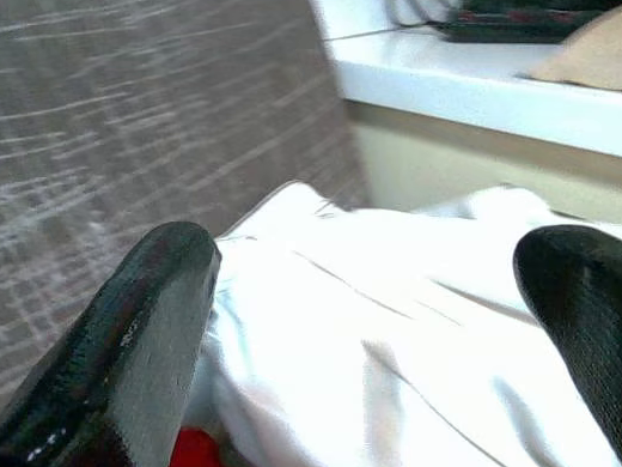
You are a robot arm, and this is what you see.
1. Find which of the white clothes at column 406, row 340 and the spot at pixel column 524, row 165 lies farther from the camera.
the spot at pixel column 524, row 165
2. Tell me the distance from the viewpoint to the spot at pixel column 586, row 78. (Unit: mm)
approx. 355 mm
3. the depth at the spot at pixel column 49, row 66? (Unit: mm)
approx. 272 mm
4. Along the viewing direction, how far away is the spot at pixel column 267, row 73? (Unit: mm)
approx. 362 mm
